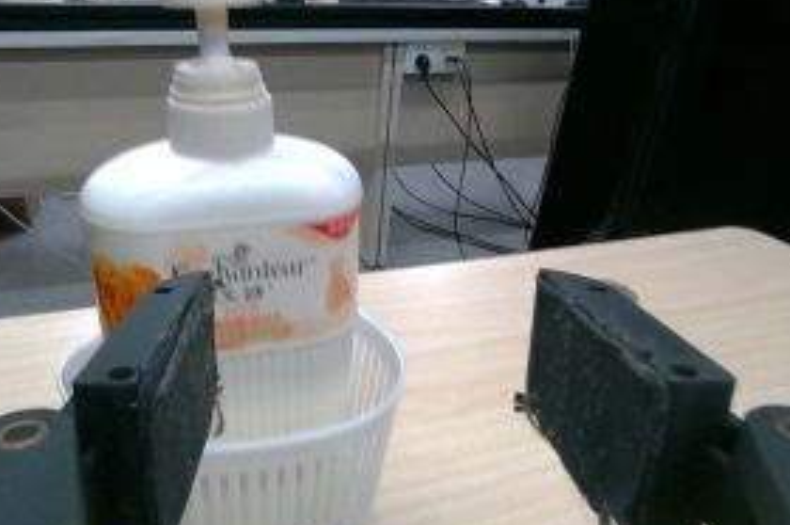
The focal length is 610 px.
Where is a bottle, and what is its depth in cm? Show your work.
Position in the image: (229, 198)
Endpoints: (92, 177), (360, 188)
Size in the image = sqrt((360 - 92)^2 + (188 - 177)^2) = 268 px
True size ≈ 9.1 cm
Distance from the camera = focal length * true size / size in the image = 610 * 9.1 / 268 = 20.7 cm
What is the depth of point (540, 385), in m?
0.101
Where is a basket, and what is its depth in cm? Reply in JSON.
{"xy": [283, 492], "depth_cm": 23.2}
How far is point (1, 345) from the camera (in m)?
0.422
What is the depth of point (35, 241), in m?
1.926
